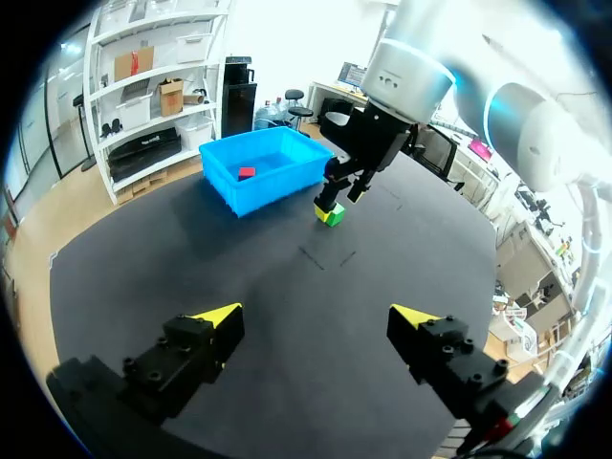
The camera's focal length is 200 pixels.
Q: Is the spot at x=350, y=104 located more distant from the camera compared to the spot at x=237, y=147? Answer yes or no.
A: yes
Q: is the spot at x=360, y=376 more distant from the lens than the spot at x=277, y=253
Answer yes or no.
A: no
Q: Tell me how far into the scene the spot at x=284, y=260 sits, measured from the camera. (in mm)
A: about 283 millimeters
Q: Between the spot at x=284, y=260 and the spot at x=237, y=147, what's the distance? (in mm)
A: about 275 millimeters
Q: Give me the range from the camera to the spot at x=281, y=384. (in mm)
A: about 171 millimeters
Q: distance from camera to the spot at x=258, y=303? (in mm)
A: about 233 millimeters
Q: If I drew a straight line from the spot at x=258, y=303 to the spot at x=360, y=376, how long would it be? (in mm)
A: about 156 millimeters
